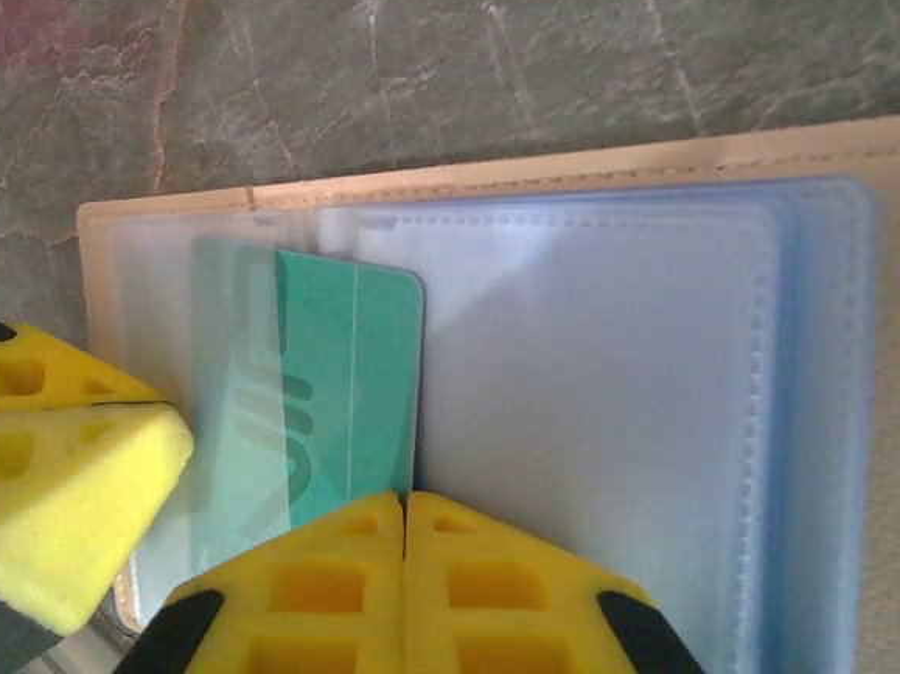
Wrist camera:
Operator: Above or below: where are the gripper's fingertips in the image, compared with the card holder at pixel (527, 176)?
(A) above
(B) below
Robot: (B) below
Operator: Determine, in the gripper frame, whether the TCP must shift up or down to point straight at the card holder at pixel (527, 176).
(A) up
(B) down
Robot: (A) up
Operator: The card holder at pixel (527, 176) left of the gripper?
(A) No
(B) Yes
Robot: (A) No
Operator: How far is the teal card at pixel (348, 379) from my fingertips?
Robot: 2.4 cm
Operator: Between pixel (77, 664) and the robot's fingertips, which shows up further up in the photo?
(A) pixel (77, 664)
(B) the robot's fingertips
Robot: (B) the robot's fingertips
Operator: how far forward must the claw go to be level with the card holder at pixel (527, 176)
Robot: 1.0 cm
